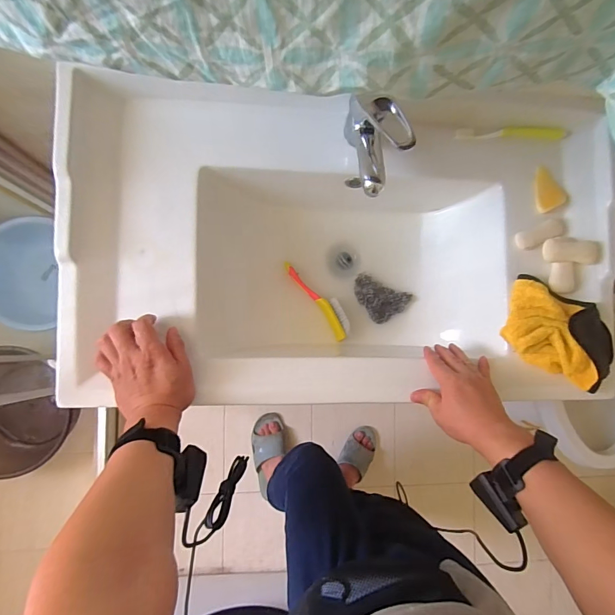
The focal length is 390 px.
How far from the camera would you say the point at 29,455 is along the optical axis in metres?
1.379

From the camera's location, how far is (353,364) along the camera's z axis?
0.606m

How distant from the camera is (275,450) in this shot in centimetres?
132.8

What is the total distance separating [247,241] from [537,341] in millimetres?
480

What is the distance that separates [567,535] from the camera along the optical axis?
13.24 inches

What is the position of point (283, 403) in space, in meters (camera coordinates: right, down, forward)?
(-0.034, 0.147, 0.590)

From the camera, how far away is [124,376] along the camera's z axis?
0.509 metres

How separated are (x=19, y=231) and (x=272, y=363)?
1.162m

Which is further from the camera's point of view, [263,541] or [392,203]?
[263,541]

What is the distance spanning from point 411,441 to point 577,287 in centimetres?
92.9

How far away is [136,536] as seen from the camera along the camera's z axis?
0.287 metres

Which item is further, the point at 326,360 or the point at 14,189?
the point at 14,189

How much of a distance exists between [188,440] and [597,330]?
1.188 m

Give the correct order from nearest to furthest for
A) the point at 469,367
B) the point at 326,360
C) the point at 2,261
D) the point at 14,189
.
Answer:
1. the point at 469,367
2. the point at 326,360
3. the point at 14,189
4. the point at 2,261

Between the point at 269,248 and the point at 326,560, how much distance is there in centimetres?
50.7

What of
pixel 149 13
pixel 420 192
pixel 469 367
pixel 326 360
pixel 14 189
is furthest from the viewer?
pixel 14 189

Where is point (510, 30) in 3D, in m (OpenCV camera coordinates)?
(0.127, -0.171, 0.244)

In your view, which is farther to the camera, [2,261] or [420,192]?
[2,261]

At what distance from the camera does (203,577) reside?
4.265ft

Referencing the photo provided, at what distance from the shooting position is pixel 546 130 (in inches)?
23.96

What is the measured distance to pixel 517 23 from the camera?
0.784ft

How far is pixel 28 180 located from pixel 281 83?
0.761m

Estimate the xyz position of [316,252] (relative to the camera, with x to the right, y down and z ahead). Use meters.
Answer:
(0.019, -0.098, 0.720)
